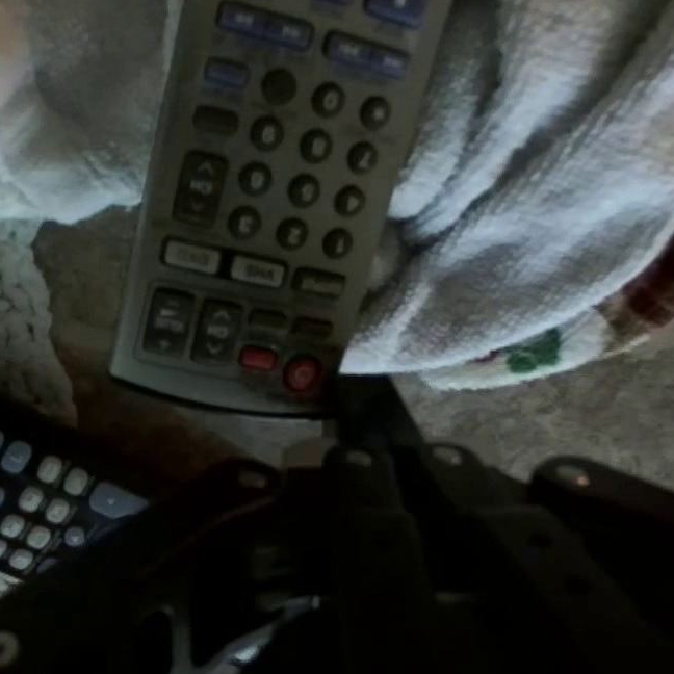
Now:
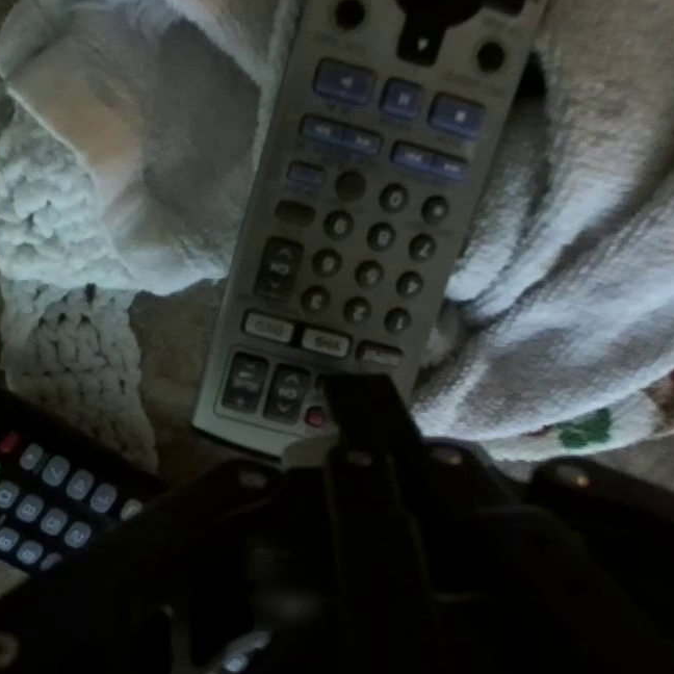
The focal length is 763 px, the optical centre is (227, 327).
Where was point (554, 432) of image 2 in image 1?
[502, 356]
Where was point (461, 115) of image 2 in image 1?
[401, 0]
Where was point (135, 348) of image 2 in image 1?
[43, 289]
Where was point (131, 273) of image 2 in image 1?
[29, 197]
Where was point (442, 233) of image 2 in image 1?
[384, 140]
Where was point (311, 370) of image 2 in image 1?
[244, 304]
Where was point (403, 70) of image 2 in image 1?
out of view
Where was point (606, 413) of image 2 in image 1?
[557, 333]
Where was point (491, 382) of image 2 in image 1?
[435, 306]
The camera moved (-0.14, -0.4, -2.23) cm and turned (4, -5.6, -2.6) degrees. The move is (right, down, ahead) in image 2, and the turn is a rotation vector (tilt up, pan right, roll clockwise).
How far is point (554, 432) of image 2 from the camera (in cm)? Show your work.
In image 1: (502, 356)
Lens distortion: small
Corrected for the turn = (502, 356) rotated by (-4, 5.6, 2.6) degrees = (589, 427)
Parallax in x = 589 − 554 = 35 px
Pixels from centre = 589 − 227 = 362 px
Depth = (focal length × move right − pixels from centre × move ahead) ÷ parallax = (763 × (-0.14) − 362 × (-2.23)) ÷ 35 = (-106.82 − (-807.26)) ÷ 35 = 700.44 ÷ 35 = 20.0 cm
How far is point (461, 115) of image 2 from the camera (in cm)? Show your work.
In image 1: (401, 0)
Lens distortion: small
Corrected for the turn = (401, 0) rotated by (-4, 5.6, 2.6) degrees = (489, 63)
Parallax in y = 63 − 115 = -52 px
Pixels from centre = 63 − 327 = -264 px
Depth = (focal length × move down − pixels from centre × move ahead) ÷ parallax = (763 × (-0.4) − (-264) × (-2.23)) ÷ (-52) = (-305.2 − 588.72) ÷ (-52) = -893.92 ÷ (-52) = 17.2 cm
